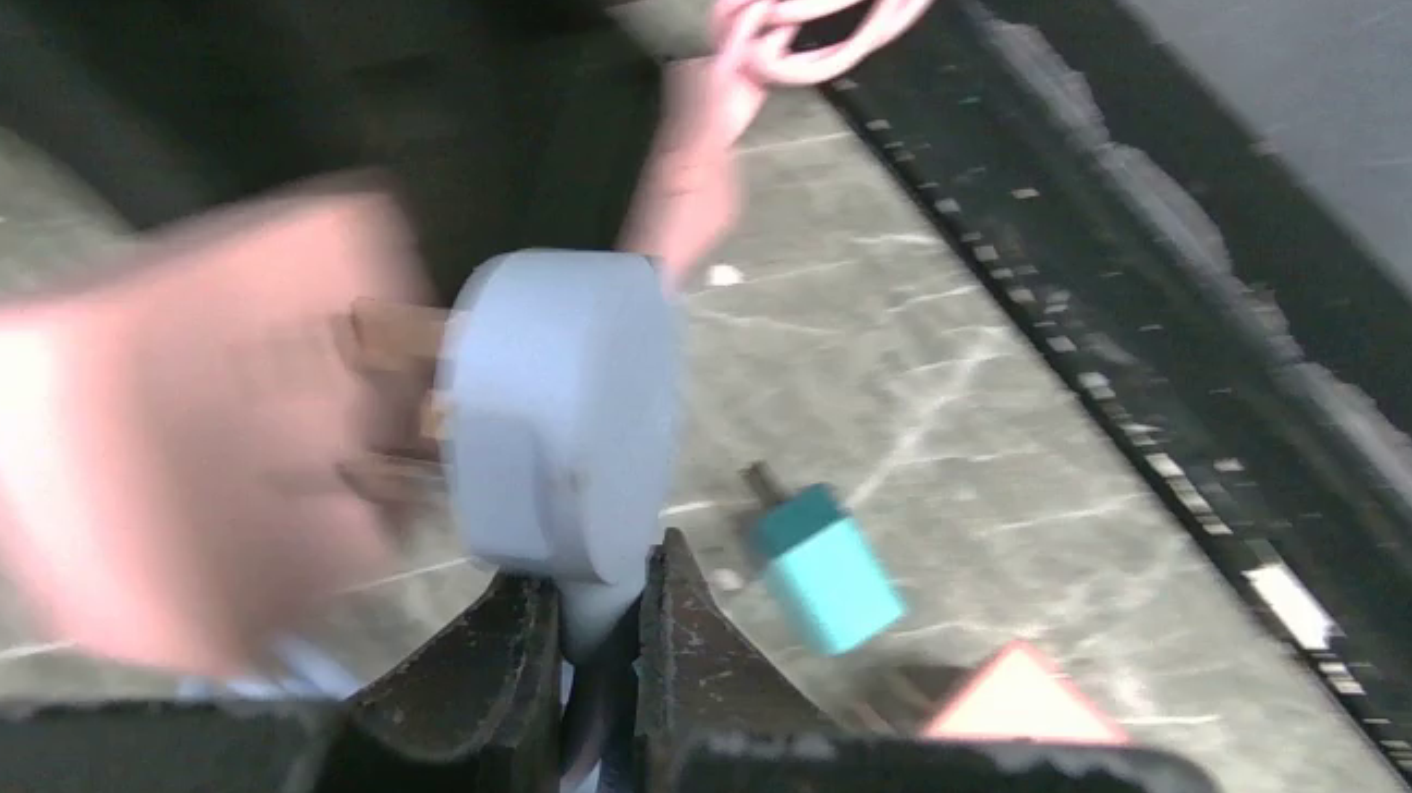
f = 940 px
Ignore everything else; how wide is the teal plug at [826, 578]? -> 0.030 metres
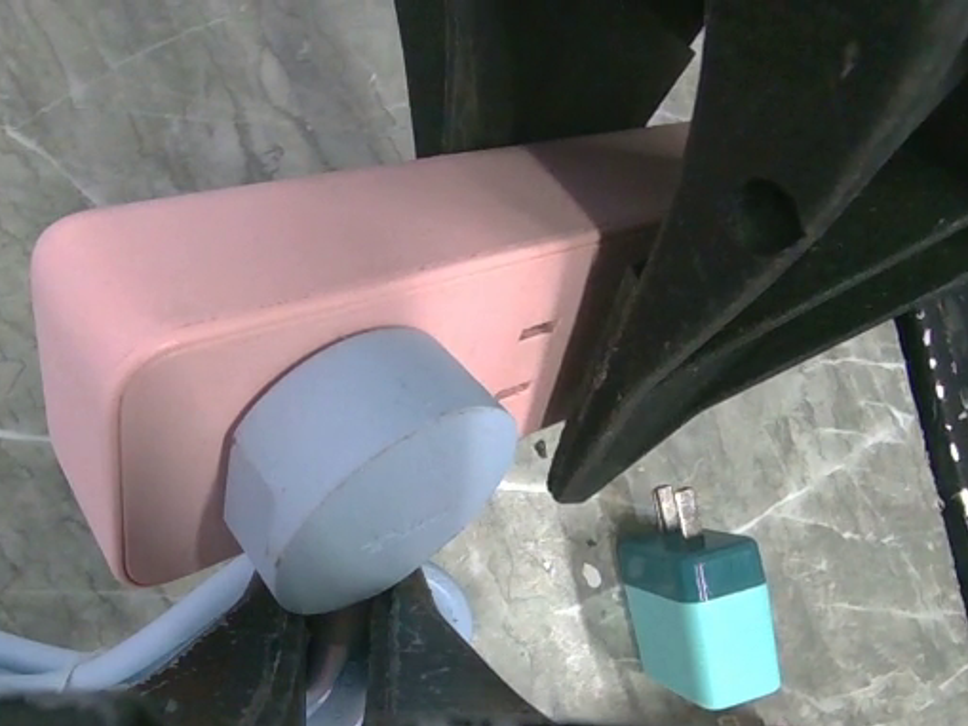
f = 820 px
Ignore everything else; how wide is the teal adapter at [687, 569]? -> 0.041 metres
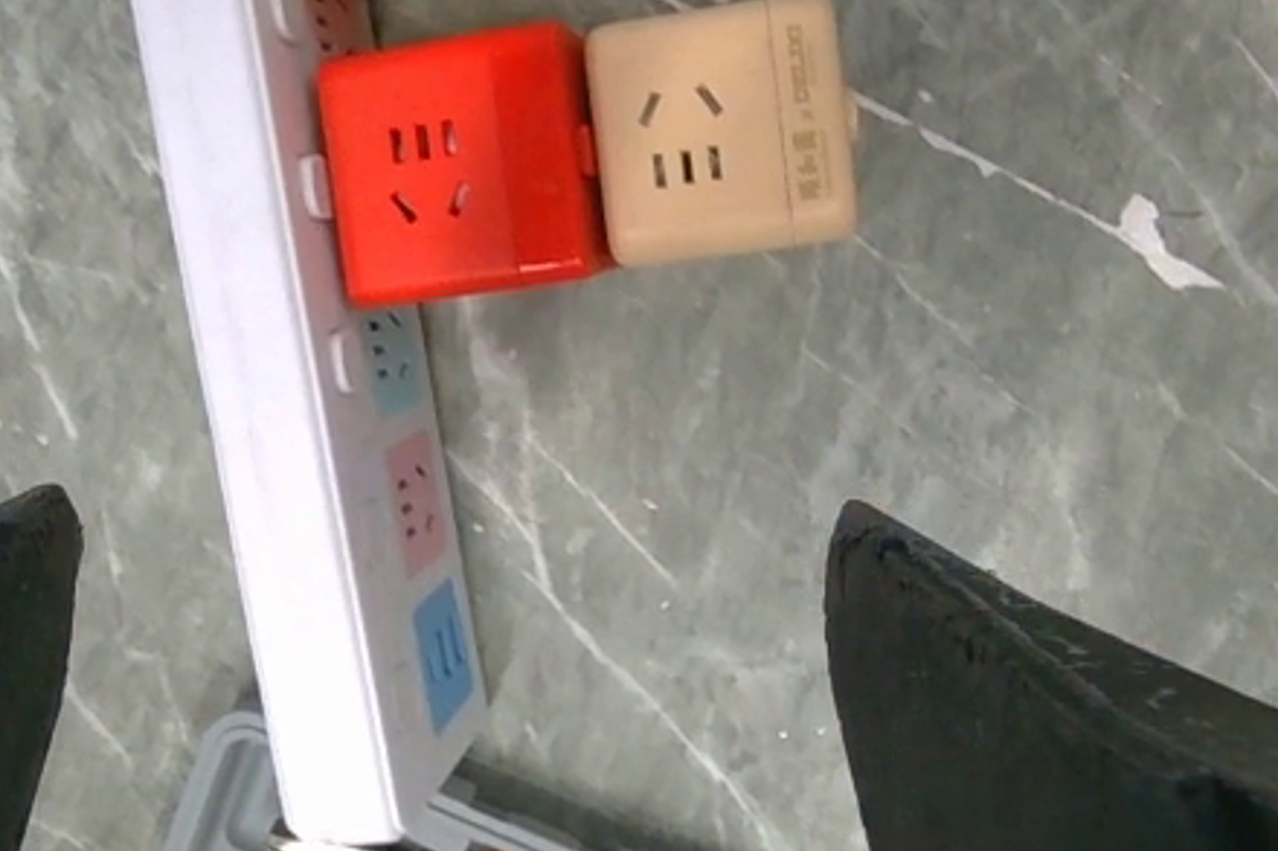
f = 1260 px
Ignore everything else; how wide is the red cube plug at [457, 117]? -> 0.061 metres
